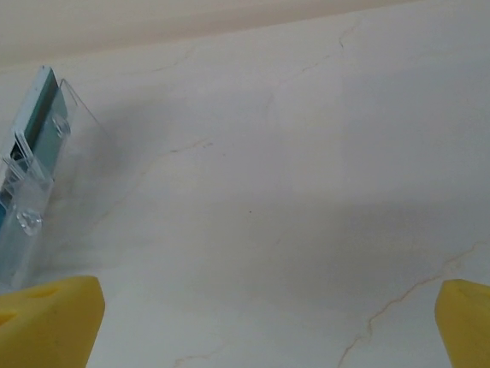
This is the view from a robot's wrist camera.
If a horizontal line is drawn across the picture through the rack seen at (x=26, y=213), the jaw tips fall below it.
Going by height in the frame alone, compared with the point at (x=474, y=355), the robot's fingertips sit higher.
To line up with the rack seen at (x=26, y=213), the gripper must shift left.
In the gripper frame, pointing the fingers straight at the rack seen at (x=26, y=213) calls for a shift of 20.7cm to the left and 8.6cm down.
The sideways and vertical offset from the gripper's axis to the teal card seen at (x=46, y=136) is 18.9cm to the left and 2.7cm down.
